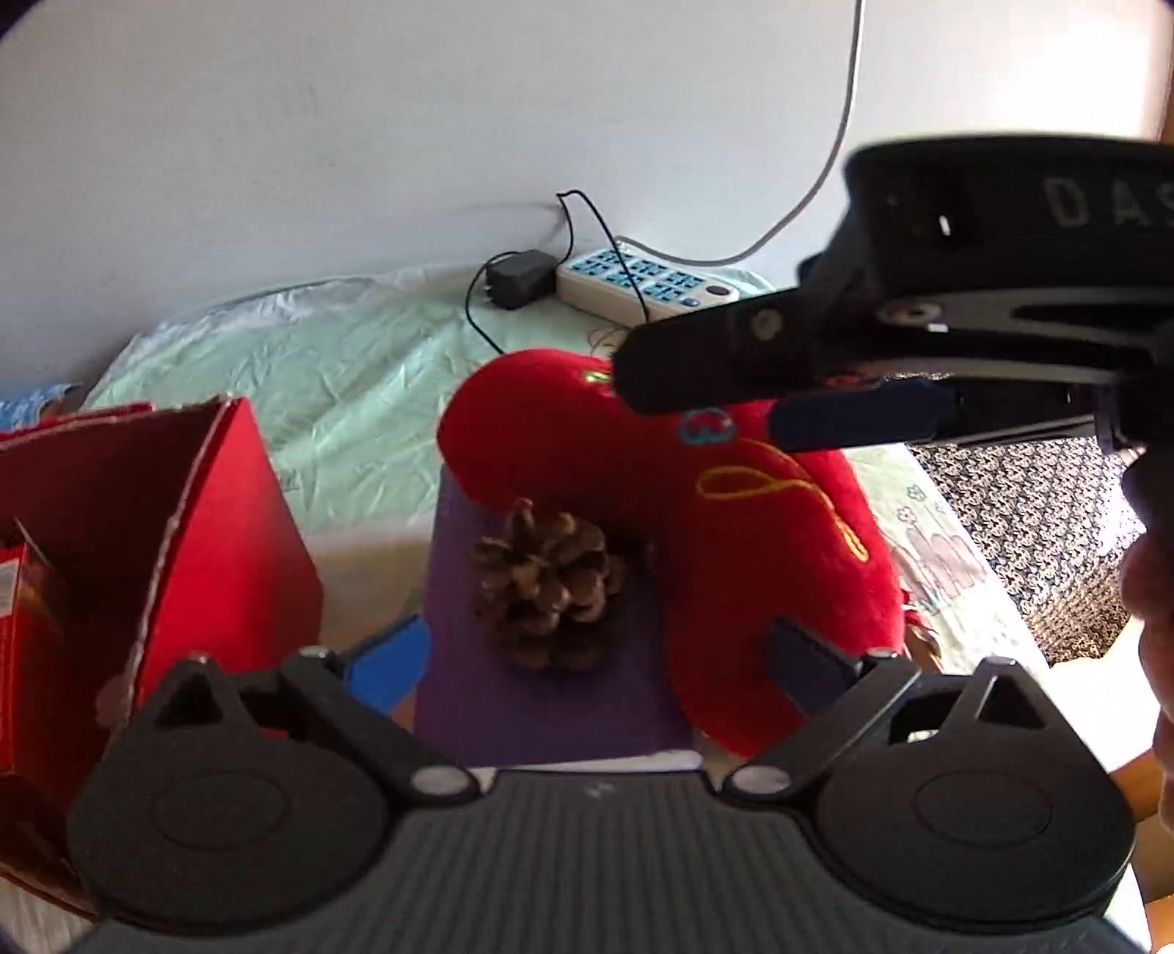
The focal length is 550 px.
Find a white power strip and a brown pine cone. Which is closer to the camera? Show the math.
White power strip: at (646, 290), depth ≈ 46.9 cm
Brown pine cone: at (547, 584), depth ≈ 15.8 cm
Depths: 15.8 < 46.9
Closer: brown pine cone
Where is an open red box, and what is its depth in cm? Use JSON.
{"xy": [184, 529], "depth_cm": 13.1}
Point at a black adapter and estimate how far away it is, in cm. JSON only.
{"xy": [518, 283], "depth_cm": 47.8}
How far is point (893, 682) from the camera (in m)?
0.082
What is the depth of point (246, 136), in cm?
37.1
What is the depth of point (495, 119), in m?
0.442
